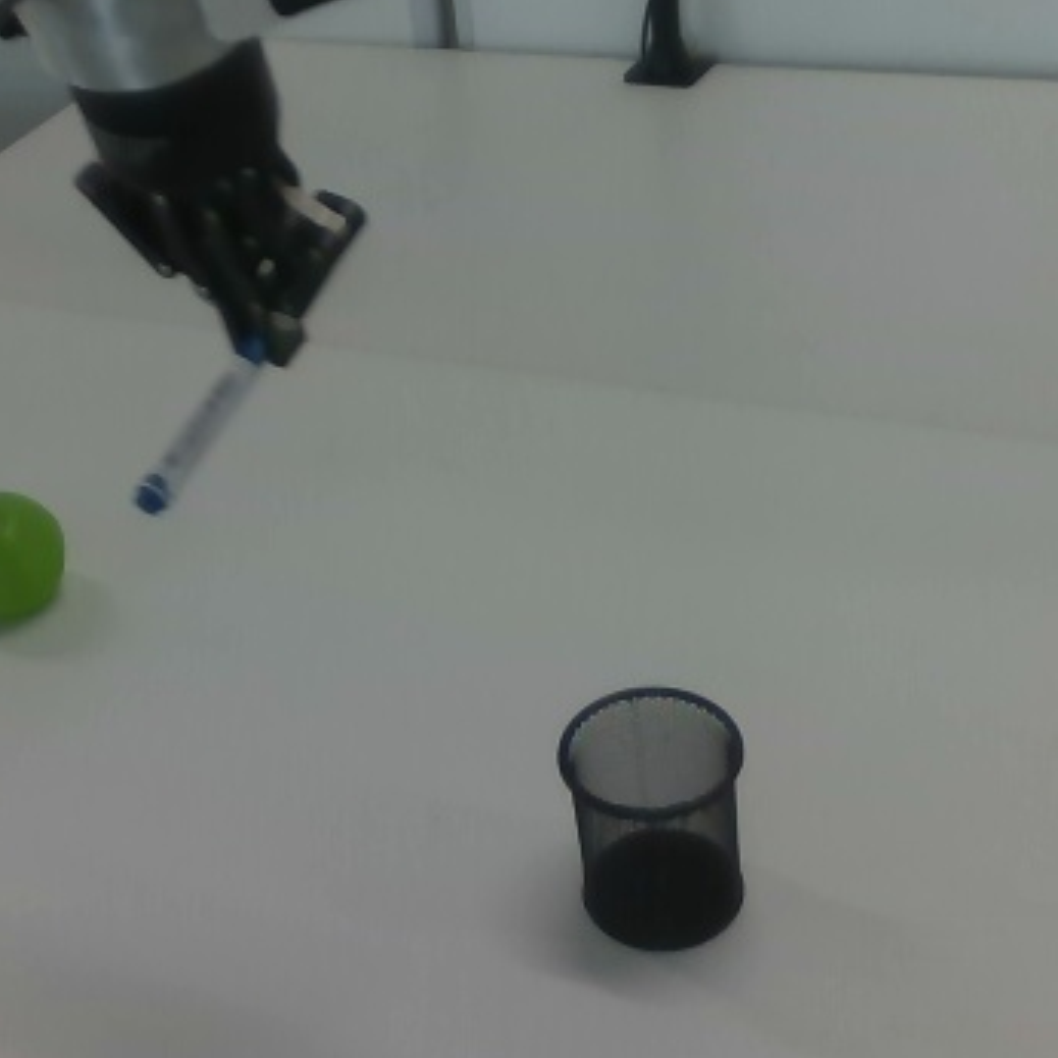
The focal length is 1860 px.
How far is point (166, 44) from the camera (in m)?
0.64
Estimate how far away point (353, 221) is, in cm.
73.1
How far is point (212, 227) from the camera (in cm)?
73.6
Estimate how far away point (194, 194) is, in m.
0.74
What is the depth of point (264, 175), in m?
0.71
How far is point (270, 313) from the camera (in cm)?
78.9
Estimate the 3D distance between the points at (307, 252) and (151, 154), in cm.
7.6
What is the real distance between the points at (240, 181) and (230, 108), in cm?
4.0
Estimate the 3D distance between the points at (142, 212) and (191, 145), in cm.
10.3
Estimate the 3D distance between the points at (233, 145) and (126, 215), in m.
0.10
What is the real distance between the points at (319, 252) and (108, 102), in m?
0.10
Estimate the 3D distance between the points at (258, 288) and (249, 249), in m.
0.02
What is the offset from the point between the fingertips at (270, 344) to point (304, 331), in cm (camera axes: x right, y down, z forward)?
1.6, -0.4, -1.7
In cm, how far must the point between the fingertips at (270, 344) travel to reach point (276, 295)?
5.2
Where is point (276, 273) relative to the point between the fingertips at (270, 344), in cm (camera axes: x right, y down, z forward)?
0.6, -2.7, -4.5
